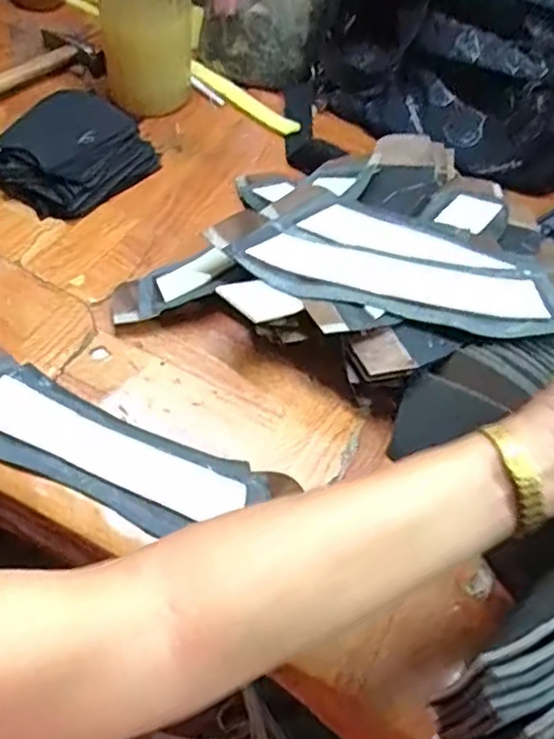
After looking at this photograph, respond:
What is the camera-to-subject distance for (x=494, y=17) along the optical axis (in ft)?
2.14

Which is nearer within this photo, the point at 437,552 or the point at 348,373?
the point at 437,552

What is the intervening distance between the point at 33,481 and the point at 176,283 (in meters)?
0.20

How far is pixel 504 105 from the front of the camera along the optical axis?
68.8 centimetres

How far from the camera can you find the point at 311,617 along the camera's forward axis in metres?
0.33

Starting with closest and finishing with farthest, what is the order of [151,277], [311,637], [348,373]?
1. [311,637]
2. [348,373]
3. [151,277]

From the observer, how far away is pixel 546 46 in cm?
65.1

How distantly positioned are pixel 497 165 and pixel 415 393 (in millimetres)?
339

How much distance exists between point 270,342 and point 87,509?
19.0 cm

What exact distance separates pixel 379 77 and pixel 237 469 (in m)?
0.48

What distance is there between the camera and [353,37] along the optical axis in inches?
29.47

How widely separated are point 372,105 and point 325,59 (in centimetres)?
9.7

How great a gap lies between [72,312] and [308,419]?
213mm

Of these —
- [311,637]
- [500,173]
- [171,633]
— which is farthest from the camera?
[500,173]

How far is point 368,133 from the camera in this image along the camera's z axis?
2.421 feet

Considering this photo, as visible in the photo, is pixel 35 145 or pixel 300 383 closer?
pixel 300 383

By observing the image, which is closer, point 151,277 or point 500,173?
point 151,277

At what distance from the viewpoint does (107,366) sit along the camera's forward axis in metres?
0.51

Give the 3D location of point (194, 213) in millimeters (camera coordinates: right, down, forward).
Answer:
(-80, -150, 635)

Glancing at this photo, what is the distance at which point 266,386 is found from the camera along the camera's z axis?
51.9 centimetres

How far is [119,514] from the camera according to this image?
0.45 m

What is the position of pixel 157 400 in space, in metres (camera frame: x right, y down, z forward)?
(-0.090, 0.024, 0.494)

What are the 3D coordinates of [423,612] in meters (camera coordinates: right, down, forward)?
(0.091, 0.152, 0.428)
